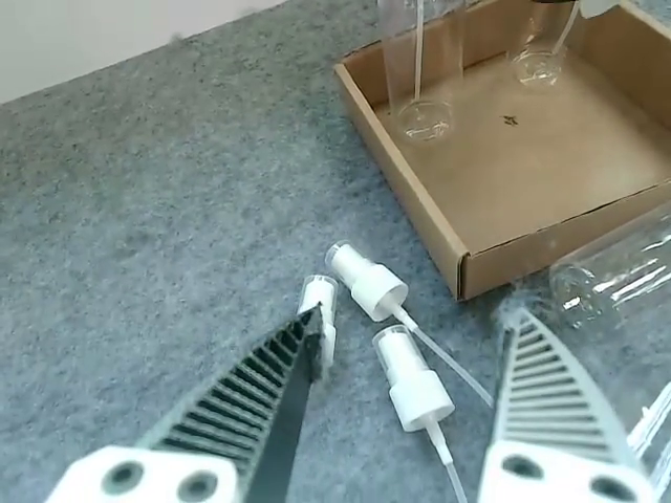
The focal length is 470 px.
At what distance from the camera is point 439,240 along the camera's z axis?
0.700 feet

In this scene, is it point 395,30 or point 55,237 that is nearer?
point 395,30

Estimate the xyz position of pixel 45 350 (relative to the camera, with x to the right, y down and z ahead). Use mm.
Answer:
(-160, 56, 265)

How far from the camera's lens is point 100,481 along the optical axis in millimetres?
75

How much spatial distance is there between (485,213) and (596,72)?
12.4cm

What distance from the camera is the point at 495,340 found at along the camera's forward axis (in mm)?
219

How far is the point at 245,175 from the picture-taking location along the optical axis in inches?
12.44

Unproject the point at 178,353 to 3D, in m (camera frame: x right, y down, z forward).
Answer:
(-0.081, 0.055, 0.248)

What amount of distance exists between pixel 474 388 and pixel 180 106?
0.301m

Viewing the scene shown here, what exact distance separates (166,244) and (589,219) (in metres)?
0.231

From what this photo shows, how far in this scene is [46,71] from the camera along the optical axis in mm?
409

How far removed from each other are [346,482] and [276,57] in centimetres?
32.1

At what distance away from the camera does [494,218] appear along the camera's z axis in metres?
0.255

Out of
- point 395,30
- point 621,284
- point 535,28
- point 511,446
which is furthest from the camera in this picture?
point 535,28

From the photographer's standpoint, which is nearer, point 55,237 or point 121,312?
point 121,312

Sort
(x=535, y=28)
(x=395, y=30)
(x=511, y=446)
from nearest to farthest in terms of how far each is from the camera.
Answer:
(x=511, y=446)
(x=395, y=30)
(x=535, y=28)

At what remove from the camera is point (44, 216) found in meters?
0.329

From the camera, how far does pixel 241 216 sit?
296 mm

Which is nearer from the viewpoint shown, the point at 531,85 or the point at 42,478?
the point at 42,478

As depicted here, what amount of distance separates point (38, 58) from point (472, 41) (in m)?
0.352

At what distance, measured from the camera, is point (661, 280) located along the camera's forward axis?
20.3cm

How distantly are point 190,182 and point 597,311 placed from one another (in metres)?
0.252

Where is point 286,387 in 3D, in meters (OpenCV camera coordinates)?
(-0.011, 0.031, 0.107)
